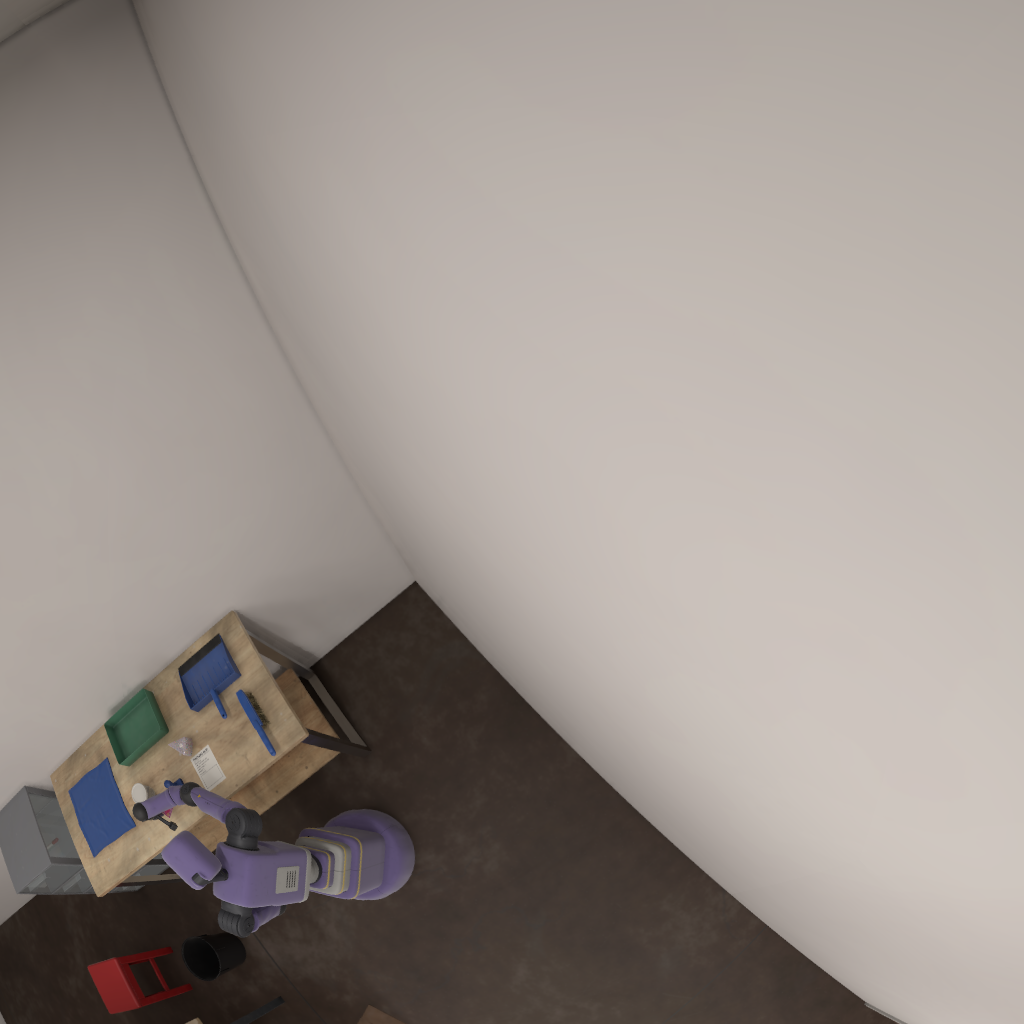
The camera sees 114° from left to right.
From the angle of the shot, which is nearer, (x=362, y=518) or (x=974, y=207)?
(x=974, y=207)

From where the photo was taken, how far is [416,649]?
8.116 ft

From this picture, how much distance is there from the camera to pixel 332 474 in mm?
1762

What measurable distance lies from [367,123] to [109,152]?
907 millimetres

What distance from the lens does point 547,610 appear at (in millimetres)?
807

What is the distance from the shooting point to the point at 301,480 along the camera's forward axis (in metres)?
1.669

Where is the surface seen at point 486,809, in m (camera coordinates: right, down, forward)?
(-0.115, 1.338, 2.048)

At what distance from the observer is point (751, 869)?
0.969 meters

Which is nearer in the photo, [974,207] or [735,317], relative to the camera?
[974,207]

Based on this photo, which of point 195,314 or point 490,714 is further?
point 490,714

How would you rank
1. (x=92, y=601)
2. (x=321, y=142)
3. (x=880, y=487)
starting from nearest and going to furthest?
1. (x=880, y=487)
2. (x=321, y=142)
3. (x=92, y=601)

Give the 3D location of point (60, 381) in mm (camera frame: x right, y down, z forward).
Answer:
(-1065, -308, 855)

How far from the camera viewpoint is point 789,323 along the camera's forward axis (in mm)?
178

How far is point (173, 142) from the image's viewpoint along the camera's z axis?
2.369 feet

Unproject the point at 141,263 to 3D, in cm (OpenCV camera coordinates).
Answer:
(-83.6, -56.1, 85.4)

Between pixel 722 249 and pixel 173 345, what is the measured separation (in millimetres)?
1309

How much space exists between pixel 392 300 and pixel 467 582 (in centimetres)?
88.0

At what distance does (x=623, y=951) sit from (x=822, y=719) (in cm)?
220.0

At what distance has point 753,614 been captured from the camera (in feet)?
1.106

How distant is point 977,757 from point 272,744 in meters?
1.830

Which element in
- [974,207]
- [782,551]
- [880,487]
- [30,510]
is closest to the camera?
[974,207]

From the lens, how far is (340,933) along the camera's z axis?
1.739 metres

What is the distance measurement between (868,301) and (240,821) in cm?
165.4
